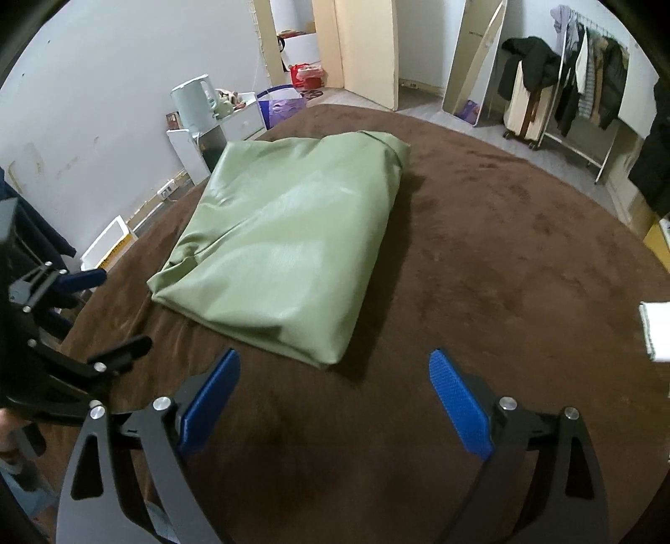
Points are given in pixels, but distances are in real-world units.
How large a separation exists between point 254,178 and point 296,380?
0.872 feet

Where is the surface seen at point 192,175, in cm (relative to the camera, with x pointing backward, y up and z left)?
(-114.9, 55.2, 75.5)

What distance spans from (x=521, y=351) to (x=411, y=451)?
6.63 inches

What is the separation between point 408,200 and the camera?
0.369 meters

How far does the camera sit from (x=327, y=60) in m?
1.849

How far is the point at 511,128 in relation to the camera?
4.002ft

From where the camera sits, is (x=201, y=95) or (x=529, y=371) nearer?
(x=529, y=371)

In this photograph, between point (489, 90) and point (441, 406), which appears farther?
point (489, 90)

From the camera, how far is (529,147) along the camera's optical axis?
4.043 feet

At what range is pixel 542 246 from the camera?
30.1 cm

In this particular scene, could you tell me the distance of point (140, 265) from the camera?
13.14 inches

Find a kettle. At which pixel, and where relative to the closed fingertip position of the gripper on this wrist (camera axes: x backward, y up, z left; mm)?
(195, 103), offset (-649, 778, 583)

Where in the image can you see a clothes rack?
(586,96)

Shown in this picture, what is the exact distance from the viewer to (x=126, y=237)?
77.5 centimetres

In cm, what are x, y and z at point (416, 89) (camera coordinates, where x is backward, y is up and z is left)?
(-171.2, 165.7, -71.8)

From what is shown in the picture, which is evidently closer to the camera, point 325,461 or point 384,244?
point 325,461

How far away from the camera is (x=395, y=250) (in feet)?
1.069

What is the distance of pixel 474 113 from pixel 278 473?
2136 millimetres

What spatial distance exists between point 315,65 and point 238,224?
276.6cm
